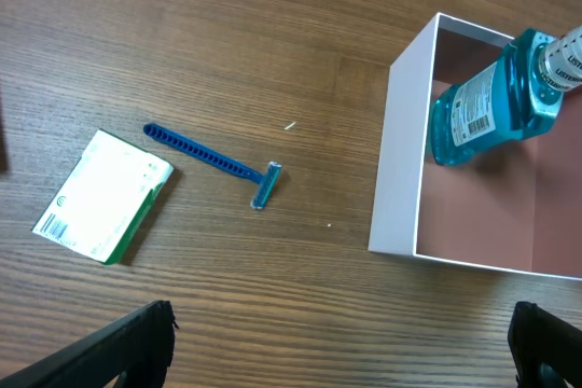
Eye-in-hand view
Q: Assuming x increases rightward, does the teal bottle near (x=492, y=111) have a smaller x-coordinate than the image's centre pixel?
A: No.
Q: When the gripper slides sideways to push the teal bottle near (x=492, y=111), which side of the gripper trails, left or right, from the camera's view?
A: Left.
